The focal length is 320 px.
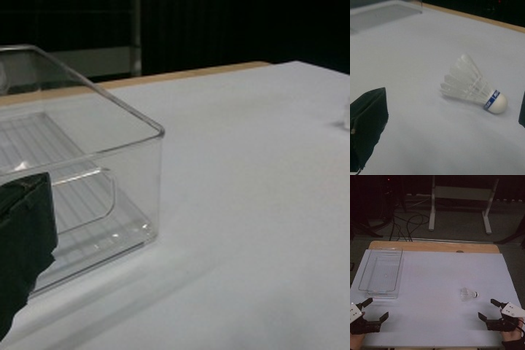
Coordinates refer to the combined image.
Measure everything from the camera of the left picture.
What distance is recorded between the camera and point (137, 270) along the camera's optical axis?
19.3 cm

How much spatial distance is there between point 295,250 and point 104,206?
136 millimetres

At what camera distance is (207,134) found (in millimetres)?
357

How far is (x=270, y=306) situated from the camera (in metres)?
0.175

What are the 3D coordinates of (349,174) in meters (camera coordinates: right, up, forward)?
(0.170, 0.001, 0.303)

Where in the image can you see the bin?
[5,166]

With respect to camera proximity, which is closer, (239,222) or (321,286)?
(321,286)

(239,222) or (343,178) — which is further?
(343,178)

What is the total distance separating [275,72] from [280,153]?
1.108 ft

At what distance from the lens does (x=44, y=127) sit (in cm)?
34.8

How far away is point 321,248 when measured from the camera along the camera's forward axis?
0.709 ft

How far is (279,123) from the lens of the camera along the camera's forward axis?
0.400m

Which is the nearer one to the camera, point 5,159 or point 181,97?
point 5,159

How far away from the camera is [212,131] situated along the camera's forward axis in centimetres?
36.5

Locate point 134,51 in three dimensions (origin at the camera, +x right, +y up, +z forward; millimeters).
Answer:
(-186, 575, 1478)

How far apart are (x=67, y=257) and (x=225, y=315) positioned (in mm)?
92

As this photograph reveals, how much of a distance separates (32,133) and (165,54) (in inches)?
52.80

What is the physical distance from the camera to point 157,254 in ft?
0.671
